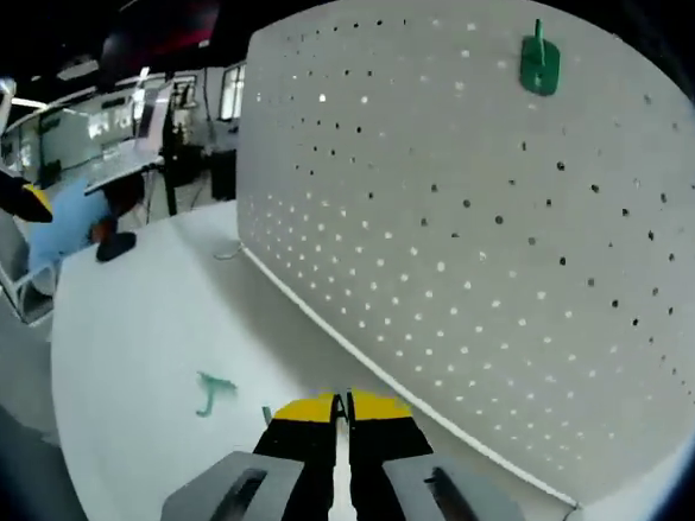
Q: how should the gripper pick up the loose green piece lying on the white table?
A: pinch it gently by its thin part
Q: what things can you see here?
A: a white board full of holes, green hook-like pieces, a white table, a black and yellow gripper, and a room with a desk and a person in the background.
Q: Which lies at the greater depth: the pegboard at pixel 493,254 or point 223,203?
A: point 223,203
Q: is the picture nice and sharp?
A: no, it's a bit blurry and washed out
